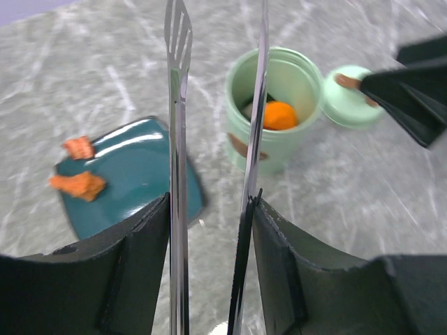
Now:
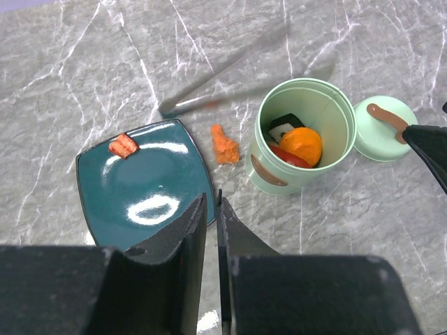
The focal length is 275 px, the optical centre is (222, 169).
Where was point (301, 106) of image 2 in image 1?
[269, 81]
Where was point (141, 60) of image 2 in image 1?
[109, 65]
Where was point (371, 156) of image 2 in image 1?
[346, 124]
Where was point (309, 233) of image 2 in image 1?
[300, 207]
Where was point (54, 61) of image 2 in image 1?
[20, 79]
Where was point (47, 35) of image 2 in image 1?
[10, 55]
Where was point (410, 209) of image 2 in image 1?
[392, 168]
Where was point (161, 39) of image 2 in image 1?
[126, 43]
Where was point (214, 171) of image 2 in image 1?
[196, 161]
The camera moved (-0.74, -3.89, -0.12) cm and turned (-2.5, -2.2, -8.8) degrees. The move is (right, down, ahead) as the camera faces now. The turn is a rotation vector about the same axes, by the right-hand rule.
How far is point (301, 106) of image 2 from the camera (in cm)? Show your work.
Same point in image 1: (269, 81)
Lens distortion: small
With the camera's turn undone = (269, 81) rotated by (2.5, 2.2, 8.8) degrees = (295, 76)
Disparity in y = 76 - 106 = -30 px
Pixels from centre = 76 - 169 = -93 px
Depth = (focal length * move down - pixels from centre * move ahead) / disparity = (275 * (-3.89) - (-93) * (-0.12)) / (-30) = (-1069.75 - 11.16) / (-30) = -1080.91 / (-30) = 36.0 cm
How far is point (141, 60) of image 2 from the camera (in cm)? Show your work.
Same point in image 1: (109, 65)
Lens distortion: small
With the camera's turn undone = (109, 65) rotated by (2.5, 2.2, 8.8) degrees = (137, 37)
Disparity in y = 37 - 60 = -23 px
Pixels from centre = 37 - 169 = -132 px
Depth = (focal length * move down - pixels from centre * move ahead) / disparity = (275 * (-3.89) - (-132) * (-0.12)) / (-23) = (-1069.75 - 15.84) / (-23) = -1085.59 / (-23) = 47.2 cm
